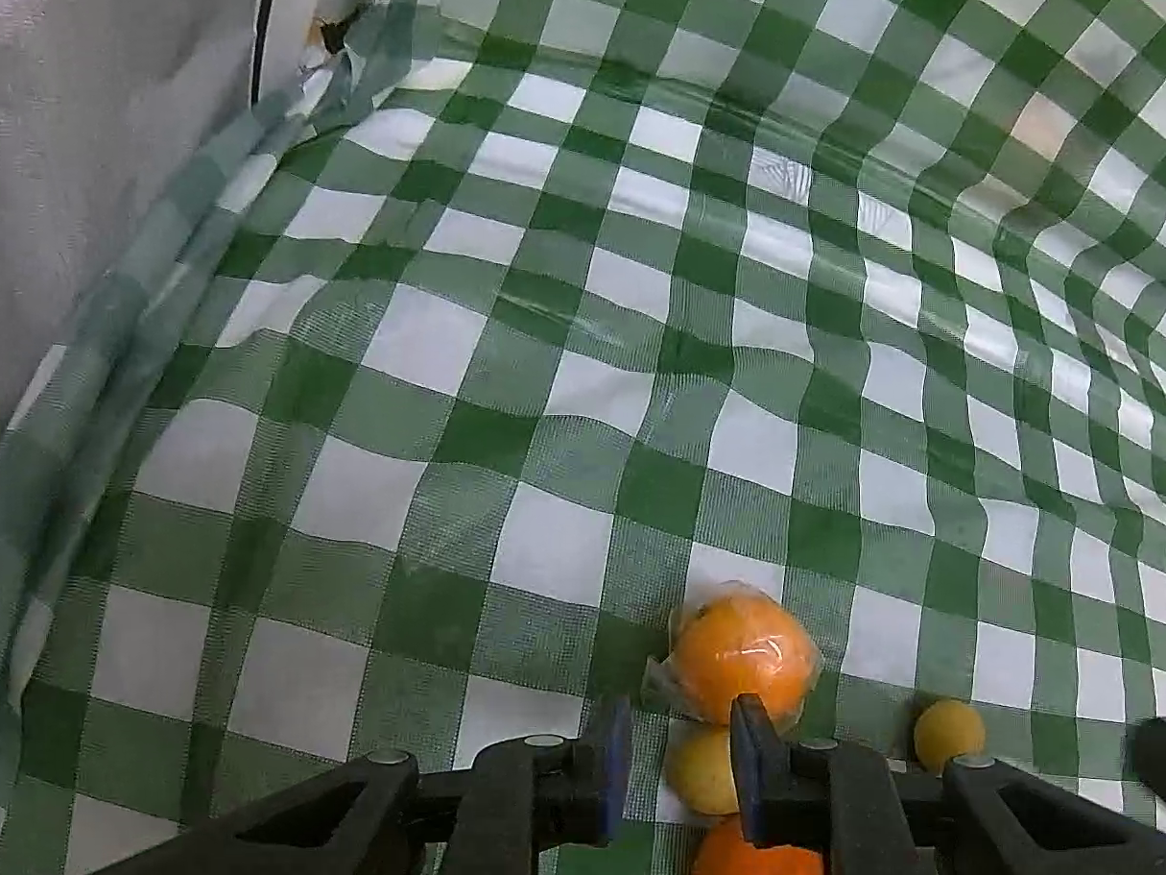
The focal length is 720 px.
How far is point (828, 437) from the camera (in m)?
0.270
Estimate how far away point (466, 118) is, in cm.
27.4
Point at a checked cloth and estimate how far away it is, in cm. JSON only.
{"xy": [985, 279], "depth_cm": 36.0}
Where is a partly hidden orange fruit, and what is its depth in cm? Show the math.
Position in the image: (740, 644)
Opposite edges: (694, 708), (796, 620)
Size in pixels = sqrt((796 - 694)^2 + (708 - 620)^2) = 135 px
True size ≈ 3.8 cm
Depth = focal length * true size / size in pixels = 720 * 3.8 / 135 = 20.3 cm
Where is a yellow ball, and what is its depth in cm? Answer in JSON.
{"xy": [947, 730], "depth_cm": 23.1}
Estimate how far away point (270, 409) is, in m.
0.184
